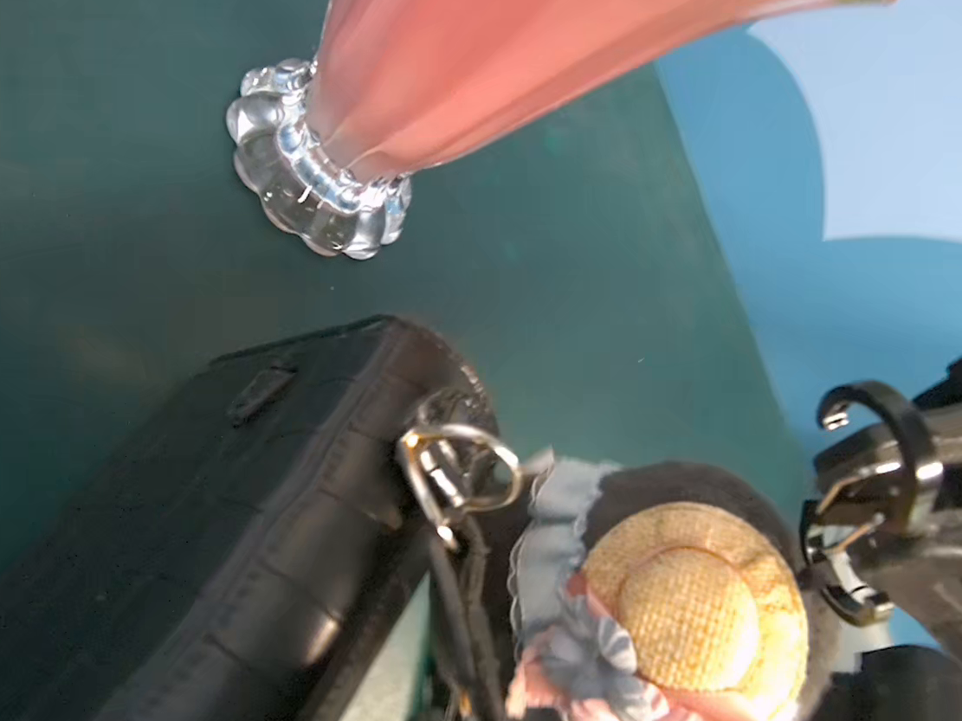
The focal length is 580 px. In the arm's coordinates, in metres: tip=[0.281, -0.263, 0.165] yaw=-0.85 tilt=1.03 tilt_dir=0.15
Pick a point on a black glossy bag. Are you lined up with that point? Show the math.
Black glossy bag: at (207, 589)
Where the gripper would land, going straight down: (489, 685)
Gap right in the picture ≈ -0.038 m
Gap up in the picture ≈ 0.015 m
Picture right, in the arm's axes = (cos(yaw), sin(yaw)) = (cos(-0.85), sin(-0.85)) = (0.660, -0.751)
Picture up, in the arm's axes = (-sin(yaw), cos(yaw)) = (0.751, 0.660)
Move = gap right × picture right + gap up × picture up = -0.038 × (0.660, -0.751) + 0.015 × (0.751, 0.660) = (-0.014, 0.038) m
Goal = tip + move = (0.281, -0.263) + (-0.014, 0.038) = (0.267, -0.225) m
Distance to move = √((-0.014)² + 0.038²) = 0.040 m
Lined up (within 0.02 m)? 0.040 ≥ 0.02, so no
